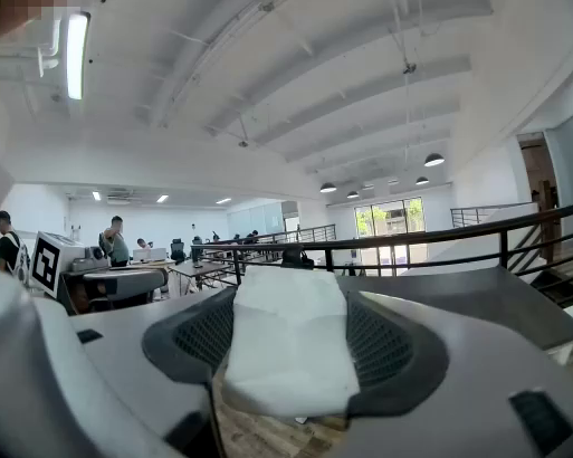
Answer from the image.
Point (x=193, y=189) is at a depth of 3.56 meters.
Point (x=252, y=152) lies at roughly 4.89 meters from the camera.
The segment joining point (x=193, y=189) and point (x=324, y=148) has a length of 4.22 meters.
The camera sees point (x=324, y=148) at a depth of 5.18 meters.
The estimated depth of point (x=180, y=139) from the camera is 3.19 meters.
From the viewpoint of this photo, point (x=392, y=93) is 2.74 meters away.
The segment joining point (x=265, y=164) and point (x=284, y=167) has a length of 0.98 meters.
